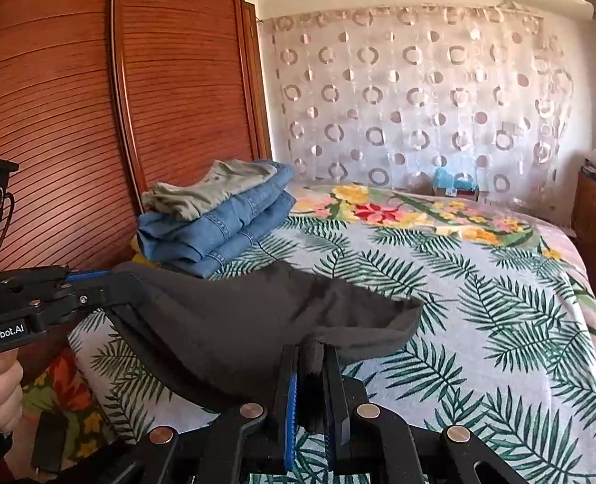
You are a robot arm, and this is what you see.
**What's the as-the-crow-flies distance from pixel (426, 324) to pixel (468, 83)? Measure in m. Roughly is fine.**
2.1

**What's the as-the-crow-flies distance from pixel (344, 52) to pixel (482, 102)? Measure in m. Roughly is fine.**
1.1

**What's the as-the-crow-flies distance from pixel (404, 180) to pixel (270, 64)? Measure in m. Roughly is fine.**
1.5

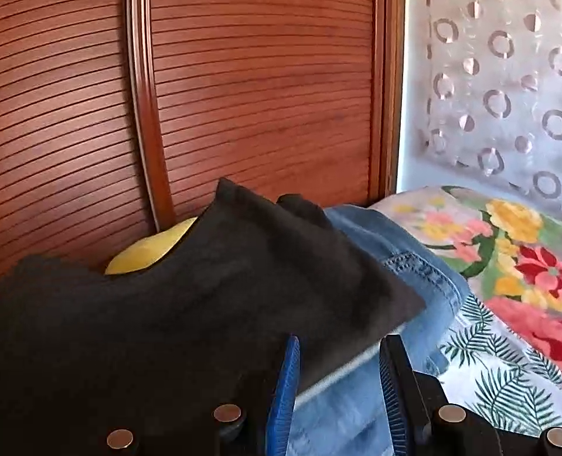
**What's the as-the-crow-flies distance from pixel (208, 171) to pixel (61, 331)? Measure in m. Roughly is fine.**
0.7

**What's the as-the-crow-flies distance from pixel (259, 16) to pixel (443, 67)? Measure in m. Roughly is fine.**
1.4

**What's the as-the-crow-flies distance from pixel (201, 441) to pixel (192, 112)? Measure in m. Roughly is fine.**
0.8

